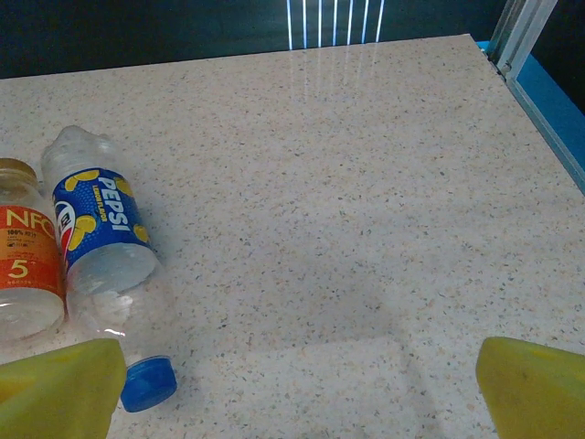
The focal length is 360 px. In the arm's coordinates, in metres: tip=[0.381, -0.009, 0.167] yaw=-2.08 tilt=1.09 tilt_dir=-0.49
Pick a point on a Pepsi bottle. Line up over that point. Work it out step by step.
Pepsi bottle: pixel (102, 229)
Going straight down, the gripper lands at: (306, 427)
Error right in the image ≈ -0.133 m
Error up in the image ≈ 0.109 m
Image right, in the arm's axes = (cos(yaw), sin(yaw)) = (cos(-2.08), sin(-2.08)) = (-0.487, -0.873)
Image up, in the arm's axes = (-sin(yaw), cos(yaw)) = (0.873, -0.487)
Move = error right × image right + error up × image up = -0.133 × (-0.487, -0.873) + 0.109 × (0.873, -0.487) = (0.160, 0.063) m
New position = tip + move = (0.381, -0.009) + (0.160, 0.063) = (0.541, 0.054) m
Length of the move = √(0.160² + 0.063²) = 0.172 m
Lined up before the move (within 0.02 m)? 0.172 ≥ 0.02, so no
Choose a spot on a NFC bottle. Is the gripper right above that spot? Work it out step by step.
NFC bottle: pixel (27, 265)
Going straight down, the gripper lands at: (306, 427)
Error right in the image ≈ -0.184 m
Error up in the image ≈ 0.089 m
Image right, in the arm's axes = (cos(yaw), sin(yaw)) = (cos(-2.08), sin(-2.08)) = (-0.487, -0.873)
Image up, in the arm's axes = (-sin(yaw), cos(yaw)) = (0.873, -0.487)
Move = error right × image right + error up × image up = -0.184 × (-0.487, -0.873) + 0.089 × (0.873, -0.487) = (0.167, 0.117) m
New position = tip + move = (0.381, -0.009) + (0.167, 0.117) = (0.548, 0.108) m
Length of the move = √(0.167² + 0.117²) = 0.204 m
Lined up (within 0.02 m)? 0.204 ≥ 0.02, so no
